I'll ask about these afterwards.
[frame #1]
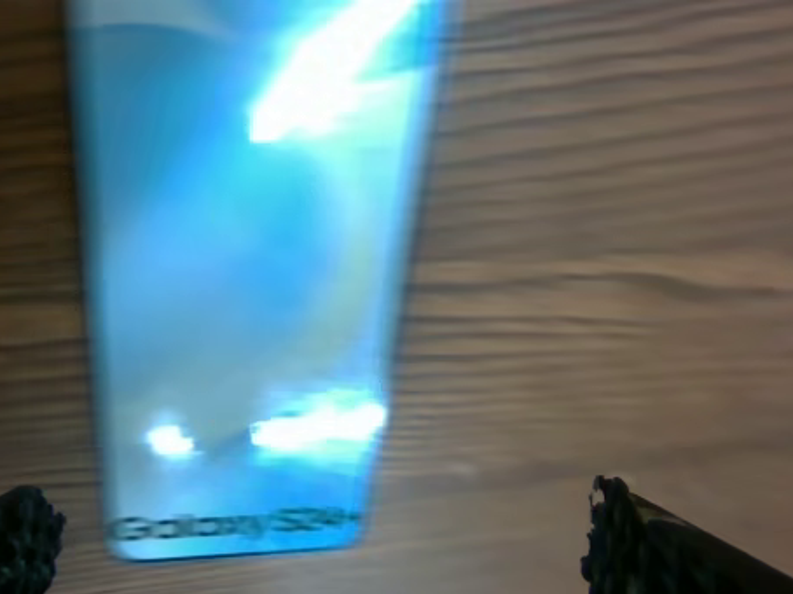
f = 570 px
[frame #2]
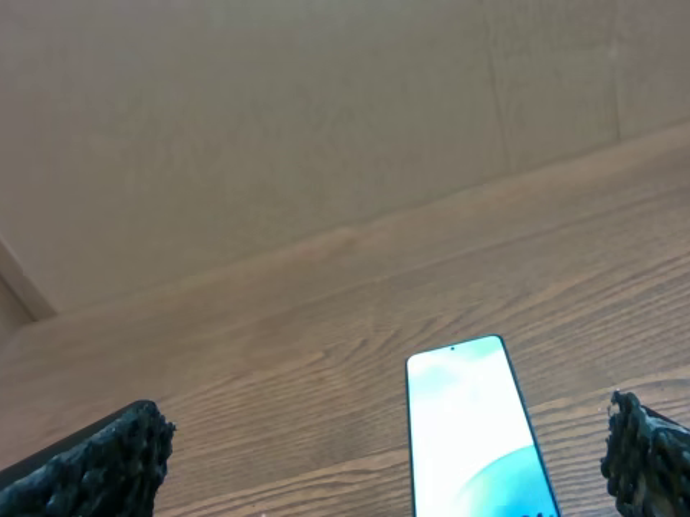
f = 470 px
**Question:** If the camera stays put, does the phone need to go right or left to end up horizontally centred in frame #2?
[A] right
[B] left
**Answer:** [B] left

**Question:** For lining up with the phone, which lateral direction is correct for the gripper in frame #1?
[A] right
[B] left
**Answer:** [B] left

